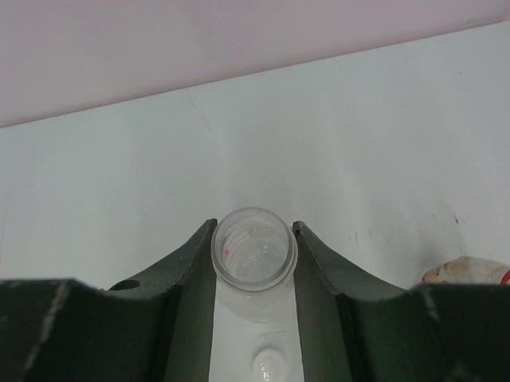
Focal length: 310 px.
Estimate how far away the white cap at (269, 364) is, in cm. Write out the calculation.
Physical size ≈ 3.2 cm
Edges: (253, 364), (287, 364)
Apparent size = 287 - 253 = 34 px
Depth = focal length · physical size / apparent size = 310 · 3.2 / 34 = 29.2 cm
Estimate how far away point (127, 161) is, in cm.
37.9
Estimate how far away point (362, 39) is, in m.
0.41
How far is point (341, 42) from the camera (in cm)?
40.3
